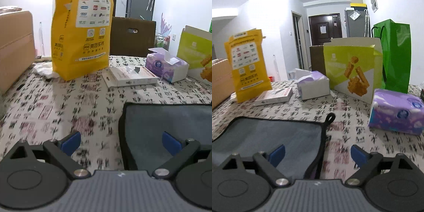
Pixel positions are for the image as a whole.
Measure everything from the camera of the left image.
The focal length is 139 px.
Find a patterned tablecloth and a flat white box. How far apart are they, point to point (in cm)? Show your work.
Patterned tablecloth: pixel (66, 108), depth ≈ 29.2 cm
Flat white box: pixel (132, 77), depth ≈ 39.6 cm
Offset in the image plane ≈ 17.4 cm
Depth offset = 39.6 − 29.2 = 10.4 cm
Distance = √(offset in the image plane² + depth offset²) = √(17.4² + 10.4²) = 20.3 cm
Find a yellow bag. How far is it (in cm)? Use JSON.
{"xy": [84, 28], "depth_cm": 31.7}
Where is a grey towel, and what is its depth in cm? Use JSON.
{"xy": [178, 121], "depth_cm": 27.3}
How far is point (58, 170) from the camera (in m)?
0.06
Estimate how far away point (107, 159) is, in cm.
20.3
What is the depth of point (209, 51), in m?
0.41
